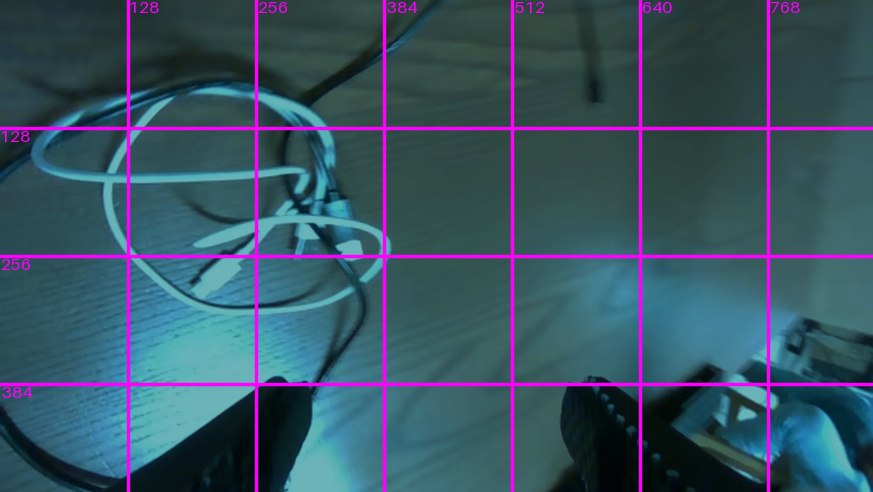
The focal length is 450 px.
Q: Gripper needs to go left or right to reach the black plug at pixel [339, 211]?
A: left
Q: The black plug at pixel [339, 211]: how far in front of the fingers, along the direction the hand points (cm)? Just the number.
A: 16.4
